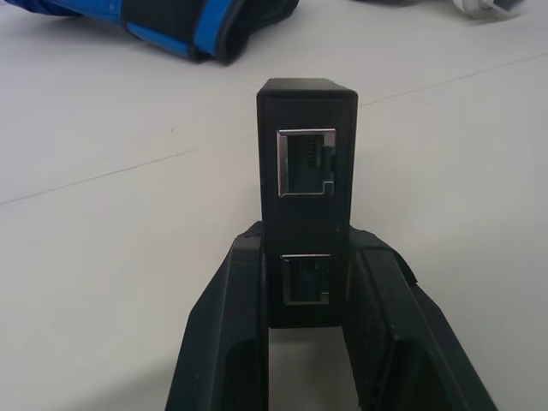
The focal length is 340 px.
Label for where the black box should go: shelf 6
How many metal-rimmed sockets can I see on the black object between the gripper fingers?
Two

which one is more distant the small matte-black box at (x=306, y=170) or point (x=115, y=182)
point (x=115, y=182)

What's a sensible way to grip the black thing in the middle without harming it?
Gently by its sides, keeping the sockets clear

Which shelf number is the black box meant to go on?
Shelf 6

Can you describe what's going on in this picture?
Two dark gripper fingers are reaching toward a small black box that stands on a pale, whitish surface. The box has metal-rimmed sockets on the side facing the camera. Part of a blue and black fabric item is visible at the top left, and something pale is cut off at the top right.

